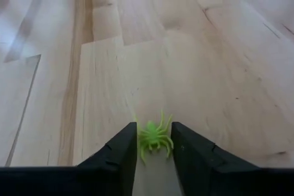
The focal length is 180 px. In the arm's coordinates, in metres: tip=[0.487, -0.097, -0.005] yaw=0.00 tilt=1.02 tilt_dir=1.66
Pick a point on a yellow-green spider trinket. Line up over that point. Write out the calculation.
Yellow-green spider trinket: pixel (153, 135)
Going straight down, the gripper lands at: (155, 132)
Offset right in the picture: about -0.001 m
Offset up in the picture: about -0.002 m
Picture right, in the arm's axes = (cos(yaw), sin(yaw)) = (cos(0.00), sin(0.00)) = (1.000, 0.000)
Picture up, in the arm's axes = (-sin(yaw), cos(yaw)) = (0.000, 1.000)
Move = offset right * picture right + offset up * picture up = -0.001 * (1.000, 0.000) + (-0.002) * (0.000, 1.000) = (-0.001, -0.002) m
Goal = tip + move = (0.487, -0.097) + (-0.001, -0.002) = (0.486, -0.099) m
Distance to move = sqrt((-0.001)^2 + (-0.002)^2) = 0.002 m
Already lined up (within 0.02 m)? 0.002 < 0.02, so yes
